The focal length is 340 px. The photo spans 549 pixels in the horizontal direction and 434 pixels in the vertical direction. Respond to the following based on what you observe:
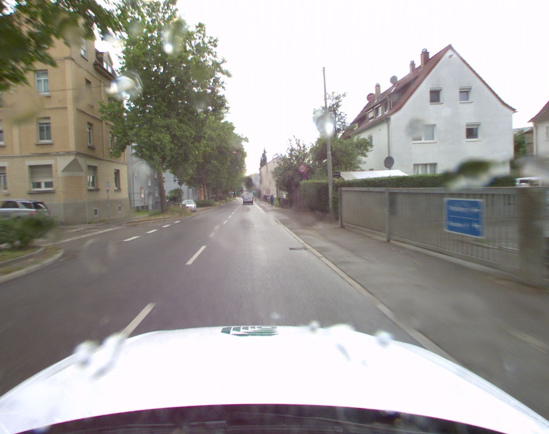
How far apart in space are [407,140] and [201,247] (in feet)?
67.4

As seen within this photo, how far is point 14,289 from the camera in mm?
5657

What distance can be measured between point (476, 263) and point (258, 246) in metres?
5.86

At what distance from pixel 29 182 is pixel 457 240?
25.6 meters

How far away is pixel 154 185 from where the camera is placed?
51384 mm

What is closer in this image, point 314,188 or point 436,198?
point 436,198

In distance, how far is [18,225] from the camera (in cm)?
991

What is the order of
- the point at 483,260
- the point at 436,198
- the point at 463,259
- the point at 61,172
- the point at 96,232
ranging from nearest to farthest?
the point at 483,260 → the point at 463,259 → the point at 436,198 → the point at 96,232 → the point at 61,172

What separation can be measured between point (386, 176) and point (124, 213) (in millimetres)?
23441

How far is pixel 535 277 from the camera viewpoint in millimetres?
5572

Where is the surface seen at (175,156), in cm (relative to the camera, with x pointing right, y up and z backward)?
(-898, 538, -2954)

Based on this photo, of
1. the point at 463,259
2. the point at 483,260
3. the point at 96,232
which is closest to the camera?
the point at 483,260

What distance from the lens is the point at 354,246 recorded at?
398 inches

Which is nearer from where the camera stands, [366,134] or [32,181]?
[32,181]

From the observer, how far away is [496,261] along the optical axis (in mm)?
6364

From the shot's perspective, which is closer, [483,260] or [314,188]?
[483,260]

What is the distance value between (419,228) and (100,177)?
24.7 meters

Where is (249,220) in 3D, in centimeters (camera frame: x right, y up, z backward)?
(-174, -21, -2247)

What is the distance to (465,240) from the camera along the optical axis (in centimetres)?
721

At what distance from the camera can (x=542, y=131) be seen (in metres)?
32.6

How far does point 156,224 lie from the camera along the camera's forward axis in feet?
68.9

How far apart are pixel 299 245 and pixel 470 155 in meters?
21.1

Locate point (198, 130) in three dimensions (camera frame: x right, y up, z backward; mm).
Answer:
(-6621, 7304, -28412)
